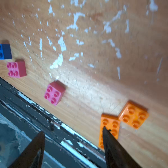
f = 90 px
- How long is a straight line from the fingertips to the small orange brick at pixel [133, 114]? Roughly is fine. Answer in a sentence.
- Measured from the fingertips, the small orange brick at pixel [133, 114] is 0.11 m away.
